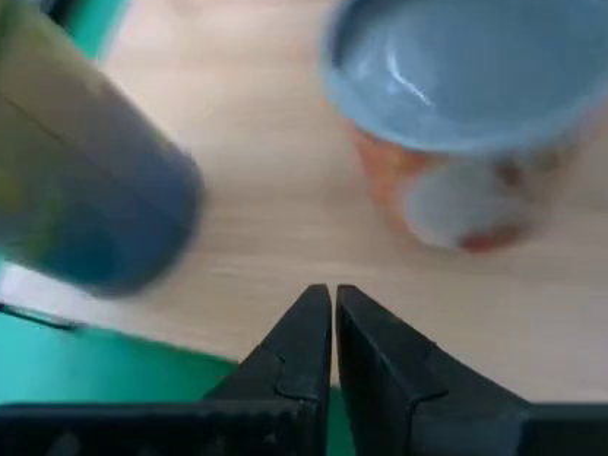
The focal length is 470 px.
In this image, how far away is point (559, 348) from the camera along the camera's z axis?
0.122m

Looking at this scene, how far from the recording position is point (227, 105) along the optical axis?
192mm

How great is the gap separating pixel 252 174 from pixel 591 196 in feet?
0.353

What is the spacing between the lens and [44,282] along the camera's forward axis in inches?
7.27

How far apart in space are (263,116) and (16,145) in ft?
0.308

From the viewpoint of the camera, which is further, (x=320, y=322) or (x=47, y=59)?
(x=47, y=59)

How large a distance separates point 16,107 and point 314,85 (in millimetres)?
107

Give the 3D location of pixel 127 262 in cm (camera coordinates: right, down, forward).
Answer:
(-5.9, 1.1, 15.7)

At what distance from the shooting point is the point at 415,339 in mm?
77

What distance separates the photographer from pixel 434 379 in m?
0.064

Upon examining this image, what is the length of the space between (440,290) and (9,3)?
0.430 ft

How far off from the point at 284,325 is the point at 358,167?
9.0cm

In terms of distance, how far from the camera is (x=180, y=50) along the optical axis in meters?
0.215

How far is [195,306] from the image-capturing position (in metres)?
0.159

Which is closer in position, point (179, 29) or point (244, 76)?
point (244, 76)

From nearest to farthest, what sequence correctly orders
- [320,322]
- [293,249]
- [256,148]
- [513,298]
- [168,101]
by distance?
[320,322] → [513,298] → [293,249] → [256,148] → [168,101]

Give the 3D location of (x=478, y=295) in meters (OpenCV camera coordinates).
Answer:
(0.048, 0.019, 0.133)

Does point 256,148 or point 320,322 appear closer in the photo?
point 320,322

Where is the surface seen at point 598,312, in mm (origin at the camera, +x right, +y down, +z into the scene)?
(75, 21, 123)

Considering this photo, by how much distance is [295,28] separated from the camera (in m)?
0.197

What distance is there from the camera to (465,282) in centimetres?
13.5

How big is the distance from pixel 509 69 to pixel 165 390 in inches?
6.84

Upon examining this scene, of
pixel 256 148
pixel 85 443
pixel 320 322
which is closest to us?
pixel 85 443
